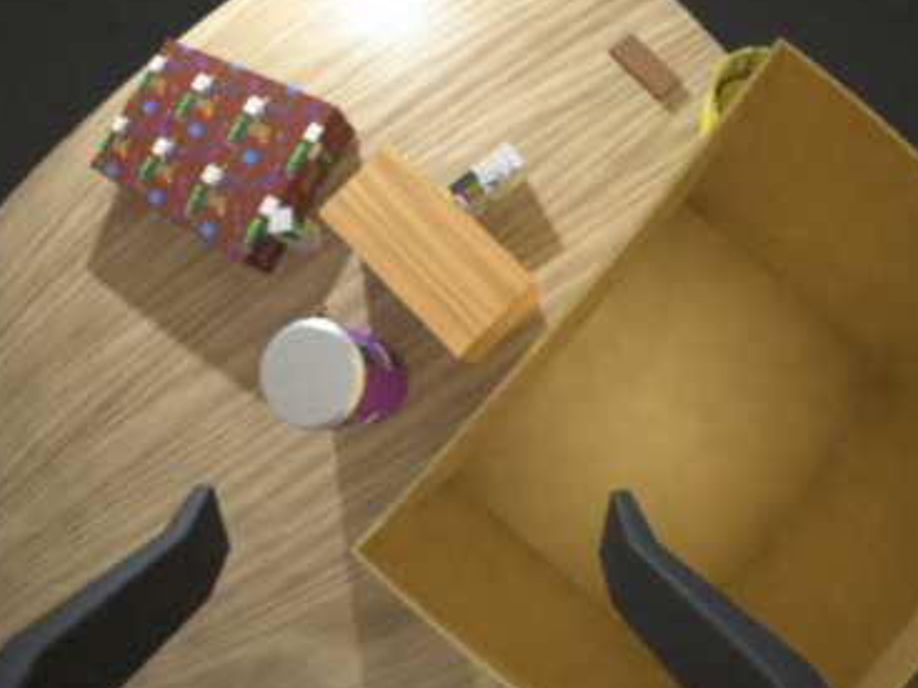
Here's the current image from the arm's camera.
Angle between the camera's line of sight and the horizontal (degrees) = 80
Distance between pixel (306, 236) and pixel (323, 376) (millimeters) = 152
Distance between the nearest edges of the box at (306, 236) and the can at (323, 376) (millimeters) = 81
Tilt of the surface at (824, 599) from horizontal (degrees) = 90
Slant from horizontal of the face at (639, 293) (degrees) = 0
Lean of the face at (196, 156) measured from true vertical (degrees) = 90
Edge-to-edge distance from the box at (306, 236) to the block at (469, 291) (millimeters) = 32
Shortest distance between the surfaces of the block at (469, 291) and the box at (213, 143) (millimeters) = 55
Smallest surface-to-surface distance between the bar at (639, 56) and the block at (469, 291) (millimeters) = 189
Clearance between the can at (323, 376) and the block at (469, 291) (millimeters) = 35
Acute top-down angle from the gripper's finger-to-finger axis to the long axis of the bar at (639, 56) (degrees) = 52
